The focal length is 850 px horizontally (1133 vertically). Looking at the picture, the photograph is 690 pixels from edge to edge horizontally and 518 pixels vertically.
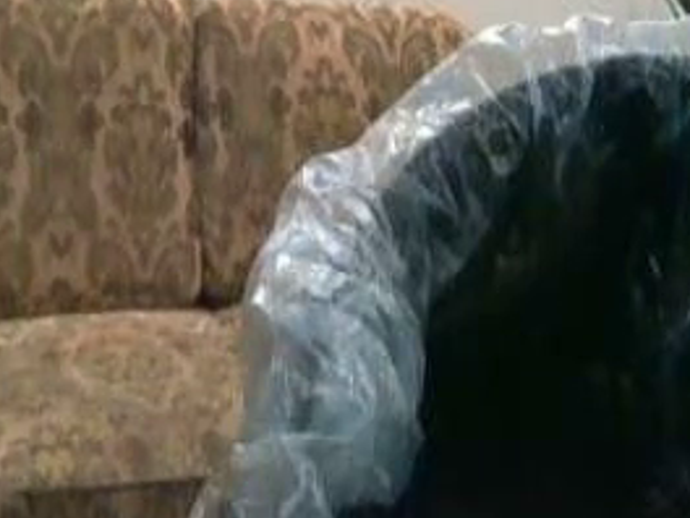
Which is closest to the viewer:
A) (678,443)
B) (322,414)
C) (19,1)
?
(322,414)

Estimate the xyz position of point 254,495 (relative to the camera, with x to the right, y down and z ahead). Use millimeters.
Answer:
(-19, 37, 176)

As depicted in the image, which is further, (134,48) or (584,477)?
(134,48)

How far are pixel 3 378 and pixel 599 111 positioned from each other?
1.333 meters

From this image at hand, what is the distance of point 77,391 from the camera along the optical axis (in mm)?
1373

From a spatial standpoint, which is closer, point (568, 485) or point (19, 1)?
point (568, 485)

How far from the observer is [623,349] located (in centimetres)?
29.3

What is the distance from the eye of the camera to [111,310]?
177.0 centimetres

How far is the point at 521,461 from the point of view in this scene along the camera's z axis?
30.2 cm

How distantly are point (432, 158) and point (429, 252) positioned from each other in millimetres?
20

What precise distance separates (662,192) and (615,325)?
0.118ft

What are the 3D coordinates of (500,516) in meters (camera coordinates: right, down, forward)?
(0.052, 0.066, 0.302)

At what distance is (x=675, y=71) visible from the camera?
266mm

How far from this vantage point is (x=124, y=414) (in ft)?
4.323

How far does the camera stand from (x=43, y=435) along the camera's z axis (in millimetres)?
1233

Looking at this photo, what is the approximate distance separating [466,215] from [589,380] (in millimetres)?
78

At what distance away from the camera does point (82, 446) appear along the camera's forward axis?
48.46 inches

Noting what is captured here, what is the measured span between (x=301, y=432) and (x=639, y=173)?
0.144 metres

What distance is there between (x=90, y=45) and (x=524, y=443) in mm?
1608

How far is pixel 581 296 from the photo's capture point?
286 millimetres

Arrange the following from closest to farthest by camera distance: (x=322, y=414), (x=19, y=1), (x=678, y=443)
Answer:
(x=322, y=414) < (x=678, y=443) < (x=19, y=1)

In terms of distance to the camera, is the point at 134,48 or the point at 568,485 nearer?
the point at 568,485

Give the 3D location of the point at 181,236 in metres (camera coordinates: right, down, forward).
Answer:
(-0.368, -0.039, 1.852)
